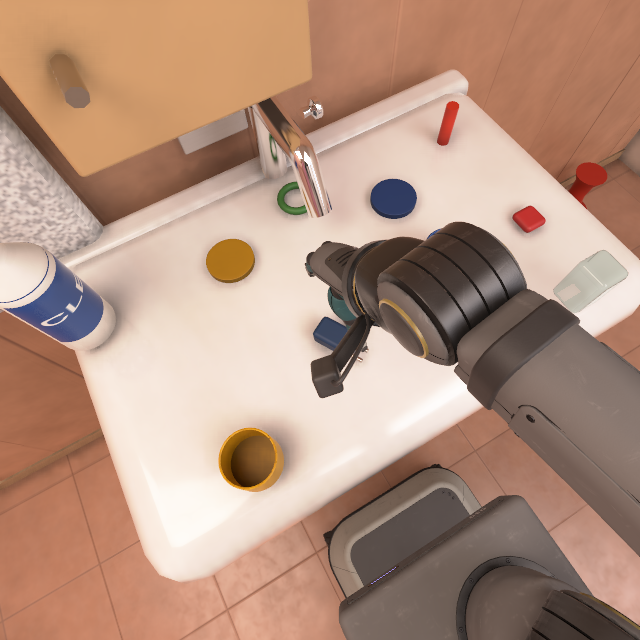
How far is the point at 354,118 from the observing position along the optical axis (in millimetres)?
742

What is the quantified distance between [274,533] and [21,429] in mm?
1002

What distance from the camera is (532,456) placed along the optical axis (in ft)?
4.490

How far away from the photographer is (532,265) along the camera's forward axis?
0.610 meters

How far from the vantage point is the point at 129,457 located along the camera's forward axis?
0.532 meters

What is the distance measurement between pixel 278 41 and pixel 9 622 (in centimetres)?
168.1

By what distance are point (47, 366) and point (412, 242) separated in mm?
1021

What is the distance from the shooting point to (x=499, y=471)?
1.355 metres

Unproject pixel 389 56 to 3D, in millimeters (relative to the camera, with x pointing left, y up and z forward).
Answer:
(-127, 480, 766)

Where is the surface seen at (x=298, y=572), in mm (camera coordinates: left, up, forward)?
(65, -760, 1266)

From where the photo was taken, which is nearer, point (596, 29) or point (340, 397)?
point (340, 397)

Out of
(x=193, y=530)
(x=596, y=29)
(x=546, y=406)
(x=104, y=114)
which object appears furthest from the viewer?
(x=596, y=29)

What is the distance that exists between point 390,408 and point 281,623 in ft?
3.421

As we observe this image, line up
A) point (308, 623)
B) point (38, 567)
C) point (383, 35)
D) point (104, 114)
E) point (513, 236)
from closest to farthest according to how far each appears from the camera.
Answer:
1. point (104, 114)
2. point (513, 236)
3. point (383, 35)
4. point (308, 623)
5. point (38, 567)

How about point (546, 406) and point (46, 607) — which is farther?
point (46, 607)

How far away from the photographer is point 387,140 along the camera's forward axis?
71.8 centimetres

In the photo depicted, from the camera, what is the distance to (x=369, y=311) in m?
0.288

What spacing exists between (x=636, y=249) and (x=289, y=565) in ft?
5.670

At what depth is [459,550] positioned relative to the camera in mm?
537

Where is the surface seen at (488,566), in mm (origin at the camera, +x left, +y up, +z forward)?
(-211, -309, 527)

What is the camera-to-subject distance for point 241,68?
0.461 metres

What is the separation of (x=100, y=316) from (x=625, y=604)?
1.559 meters
